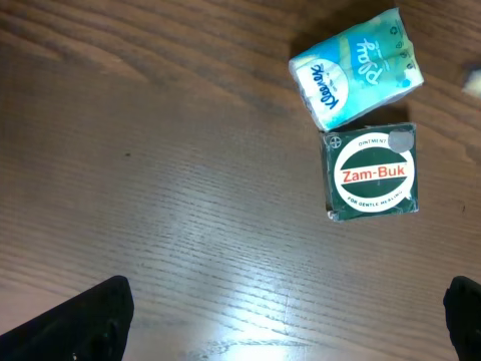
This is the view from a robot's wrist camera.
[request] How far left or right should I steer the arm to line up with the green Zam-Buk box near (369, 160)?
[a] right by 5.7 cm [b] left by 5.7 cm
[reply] [a] right by 5.7 cm
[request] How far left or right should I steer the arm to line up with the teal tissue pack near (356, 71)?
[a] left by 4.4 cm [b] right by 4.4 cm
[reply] [b] right by 4.4 cm
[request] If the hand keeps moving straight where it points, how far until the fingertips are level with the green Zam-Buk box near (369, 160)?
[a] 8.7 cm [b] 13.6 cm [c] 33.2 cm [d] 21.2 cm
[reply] [b] 13.6 cm
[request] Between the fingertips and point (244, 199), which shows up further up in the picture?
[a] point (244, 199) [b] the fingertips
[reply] [a] point (244, 199)
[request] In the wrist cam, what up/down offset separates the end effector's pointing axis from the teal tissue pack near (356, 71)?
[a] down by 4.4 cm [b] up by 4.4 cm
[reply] [b] up by 4.4 cm
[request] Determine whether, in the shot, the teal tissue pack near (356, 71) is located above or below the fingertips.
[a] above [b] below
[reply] [a] above
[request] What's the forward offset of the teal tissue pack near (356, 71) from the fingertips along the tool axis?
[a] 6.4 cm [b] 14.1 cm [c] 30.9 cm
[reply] [b] 14.1 cm
